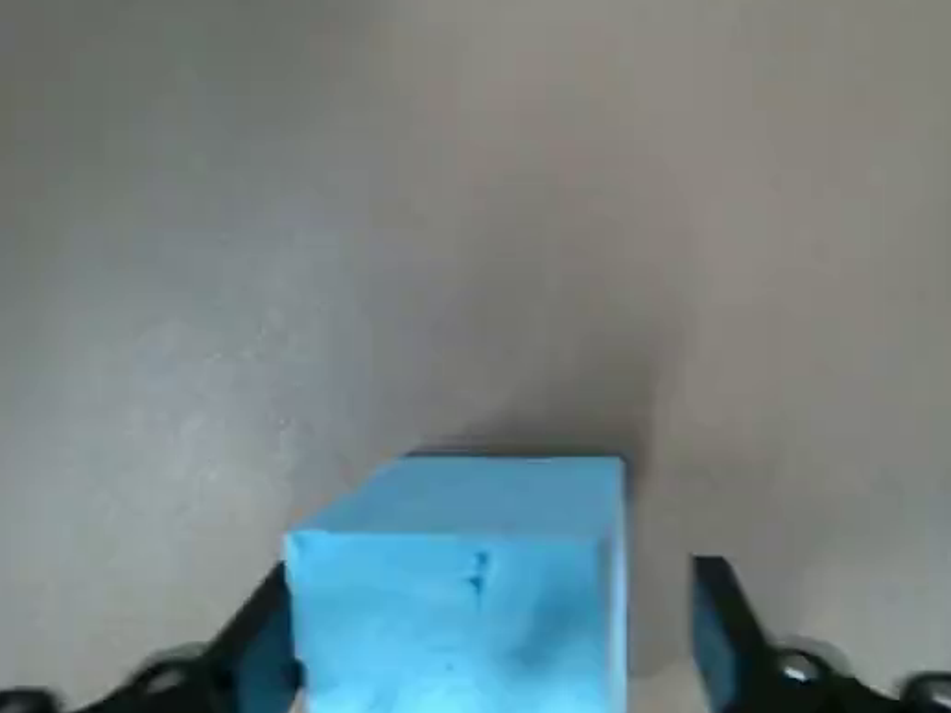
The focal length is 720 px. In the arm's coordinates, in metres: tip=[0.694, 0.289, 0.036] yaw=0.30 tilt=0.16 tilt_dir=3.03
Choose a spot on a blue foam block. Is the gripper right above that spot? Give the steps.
Blue foam block: pixel (463, 612)
Where the gripper would land: (508, 569)
Gap right in the picture ≈ -0.002 m
Gap up in the picture ≈ 0.005 m (as if seen from straight overhead; perspective puts the point's pixel below the landing spot)
Picture right, in the arm's axes = (cos(yaw), sin(yaw)) = (cos(0.30), sin(0.30)) = (0.955, 0.296)
Picture up, in the arm's axes = (-sin(yaw), cos(yaw)) = (-0.296, 0.955)
Move = gap right × picture right + gap up × picture up = -0.002 × (0.955, 0.296) + 0.005 × (-0.296, 0.955) = (-0.003, 0.004) m
Goal = tip + move = (0.694, 0.289) + (-0.003, 0.004) = (0.691, 0.293) m
Distance to move = √((-0.003)² + 0.004²) = 0.005 m
Lined up (within 0.02 m)? 0.005 < 0.02, so yes
